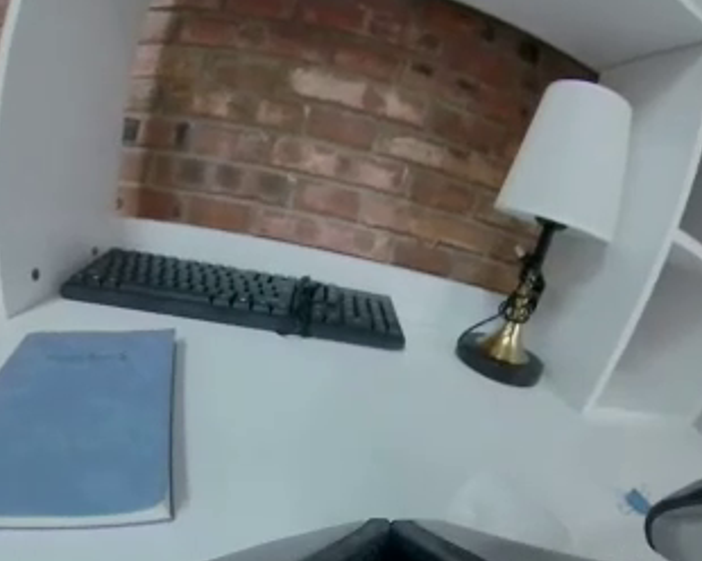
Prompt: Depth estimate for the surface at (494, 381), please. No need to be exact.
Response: about 0.40 metres

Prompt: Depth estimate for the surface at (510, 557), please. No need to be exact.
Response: about 0.06 metres

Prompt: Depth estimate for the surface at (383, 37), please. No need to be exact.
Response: about 0.52 metres

